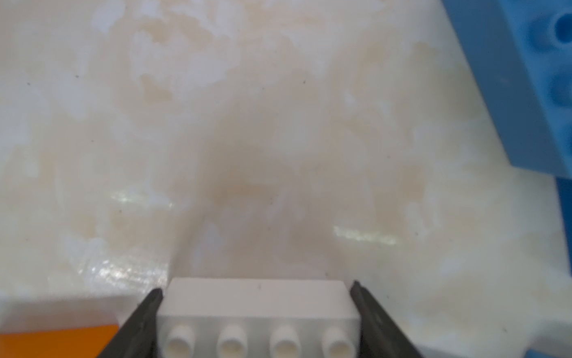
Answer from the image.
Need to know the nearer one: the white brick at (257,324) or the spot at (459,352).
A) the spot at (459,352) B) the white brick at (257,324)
B
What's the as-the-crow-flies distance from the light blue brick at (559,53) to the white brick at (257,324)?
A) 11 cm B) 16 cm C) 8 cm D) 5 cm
A
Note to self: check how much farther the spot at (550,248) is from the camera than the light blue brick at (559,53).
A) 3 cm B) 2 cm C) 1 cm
A
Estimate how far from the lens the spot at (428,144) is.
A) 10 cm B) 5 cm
A
